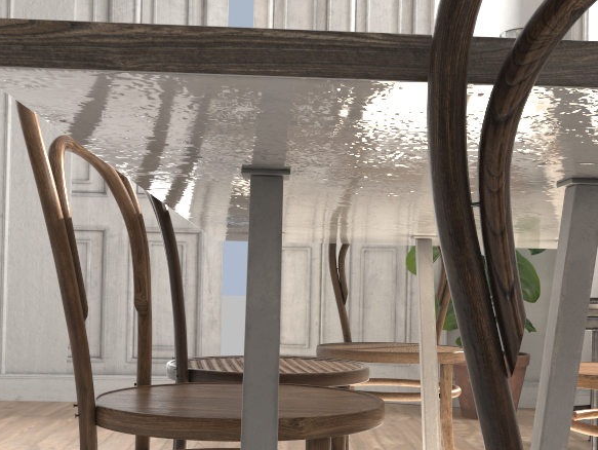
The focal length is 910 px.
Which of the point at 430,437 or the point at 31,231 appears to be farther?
the point at 31,231

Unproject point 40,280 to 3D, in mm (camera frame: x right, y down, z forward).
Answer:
(-1328, 290, 4727)

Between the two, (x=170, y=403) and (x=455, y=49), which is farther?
(x=170, y=403)

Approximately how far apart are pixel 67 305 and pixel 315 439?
1.23 feet

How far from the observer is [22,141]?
4.77 metres

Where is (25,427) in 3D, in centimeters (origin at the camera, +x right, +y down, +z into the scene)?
(-114, 85, 381)

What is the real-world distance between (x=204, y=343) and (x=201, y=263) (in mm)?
418

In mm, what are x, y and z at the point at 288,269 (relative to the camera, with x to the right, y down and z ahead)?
(-57, 251, 5099)

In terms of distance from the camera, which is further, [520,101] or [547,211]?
[547,211]

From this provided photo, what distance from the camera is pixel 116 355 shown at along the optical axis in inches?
186

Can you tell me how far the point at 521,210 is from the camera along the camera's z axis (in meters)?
1.46

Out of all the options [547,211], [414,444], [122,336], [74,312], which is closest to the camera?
[74,312]

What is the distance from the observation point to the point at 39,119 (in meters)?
4.78

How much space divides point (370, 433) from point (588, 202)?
2914 mm

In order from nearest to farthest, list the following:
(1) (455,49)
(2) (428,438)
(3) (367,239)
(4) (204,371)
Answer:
(1) (455,49) → (4) (204,371) → (2) (428,438) → (3) (367,239)

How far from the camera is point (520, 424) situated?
4.11 m

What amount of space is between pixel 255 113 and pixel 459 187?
197mm

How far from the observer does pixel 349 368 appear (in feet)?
6.34

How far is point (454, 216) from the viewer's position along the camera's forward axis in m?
0.56

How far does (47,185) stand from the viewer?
121 centimetres

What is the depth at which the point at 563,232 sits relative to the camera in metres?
1.07

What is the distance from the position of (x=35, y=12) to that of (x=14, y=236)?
3.79 ft

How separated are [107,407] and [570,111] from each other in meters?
0.81
